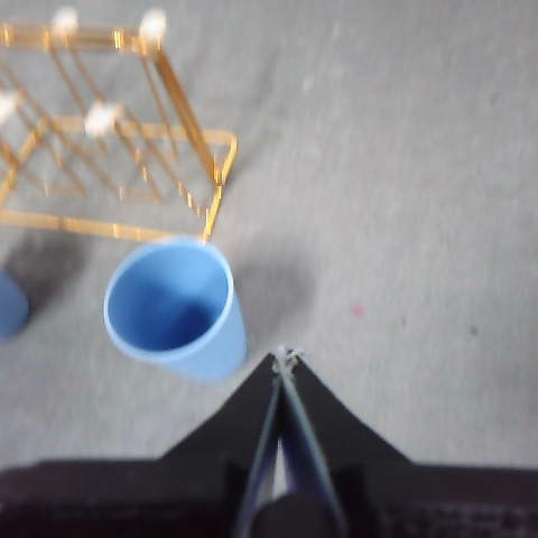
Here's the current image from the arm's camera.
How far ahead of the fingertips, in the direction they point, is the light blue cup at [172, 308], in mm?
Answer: About 249 mm, forward only.
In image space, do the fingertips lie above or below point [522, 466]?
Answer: The fingertips appear above point [522, 466] in the photo.
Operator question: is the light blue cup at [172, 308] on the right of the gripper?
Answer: no
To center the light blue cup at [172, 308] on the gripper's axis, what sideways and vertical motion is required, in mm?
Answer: Go 89 mm to the left and 99 mm down.
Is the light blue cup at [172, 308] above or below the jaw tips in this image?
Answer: In the image, the light blue cup at [172, 308] is above the jaw tips.
